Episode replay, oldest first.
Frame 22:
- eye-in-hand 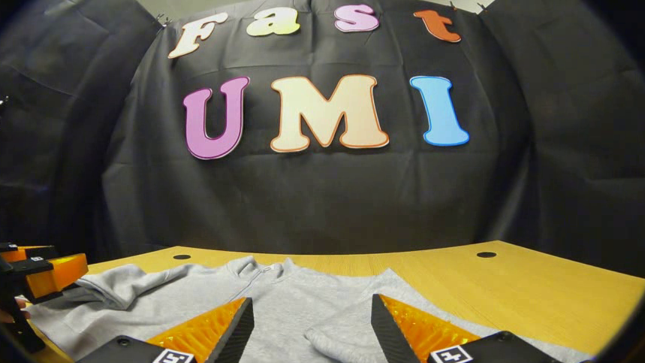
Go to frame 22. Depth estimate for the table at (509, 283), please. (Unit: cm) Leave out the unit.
30.2
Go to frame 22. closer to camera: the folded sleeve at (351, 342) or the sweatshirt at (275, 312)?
folded sleeve
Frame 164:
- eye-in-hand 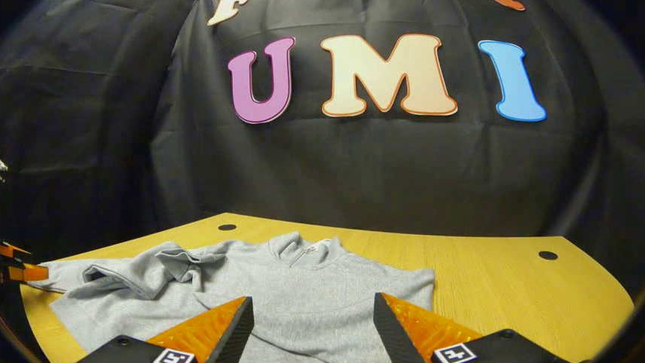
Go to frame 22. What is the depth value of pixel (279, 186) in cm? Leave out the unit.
74.8
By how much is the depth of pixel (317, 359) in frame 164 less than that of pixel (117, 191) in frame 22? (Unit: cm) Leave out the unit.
57.0
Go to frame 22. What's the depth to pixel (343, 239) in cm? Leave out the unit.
71.6
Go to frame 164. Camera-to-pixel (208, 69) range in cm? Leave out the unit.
80.4
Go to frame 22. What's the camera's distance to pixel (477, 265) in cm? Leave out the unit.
43.1
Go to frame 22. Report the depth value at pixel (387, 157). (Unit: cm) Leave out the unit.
72.7
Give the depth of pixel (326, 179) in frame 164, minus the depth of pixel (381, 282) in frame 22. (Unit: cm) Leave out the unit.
32.3
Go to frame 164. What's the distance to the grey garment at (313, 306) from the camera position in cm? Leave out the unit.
29.2
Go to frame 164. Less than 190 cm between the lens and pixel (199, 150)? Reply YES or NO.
YES
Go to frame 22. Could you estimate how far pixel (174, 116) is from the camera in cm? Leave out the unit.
79.8
